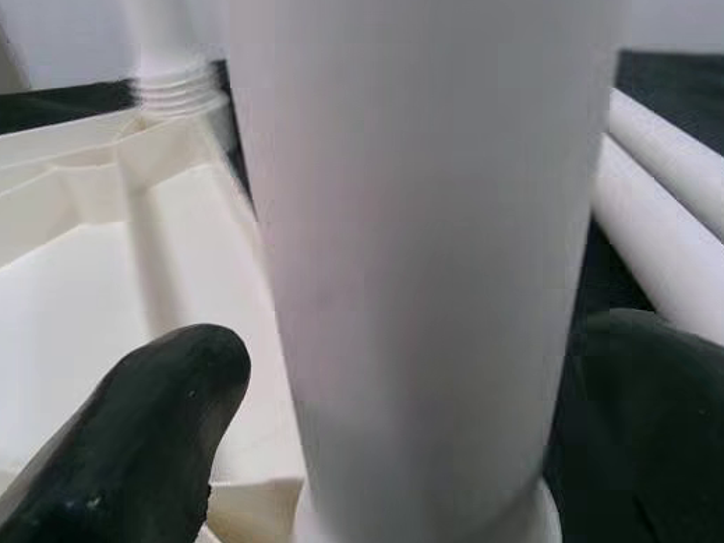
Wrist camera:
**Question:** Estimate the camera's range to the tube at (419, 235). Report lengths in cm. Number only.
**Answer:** 6

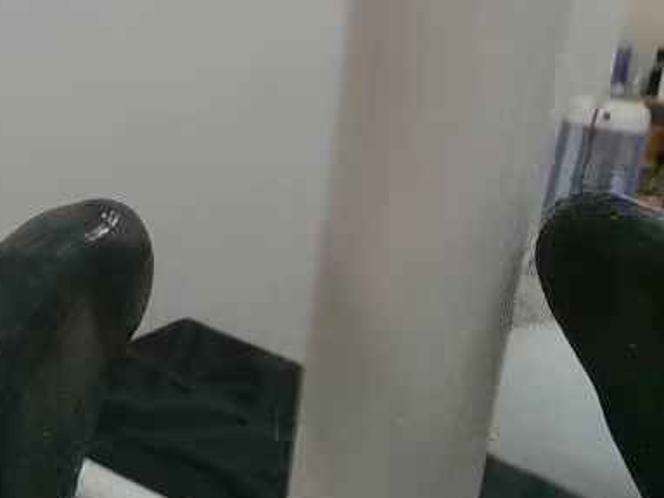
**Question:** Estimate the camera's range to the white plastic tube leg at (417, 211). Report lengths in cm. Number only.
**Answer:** 9

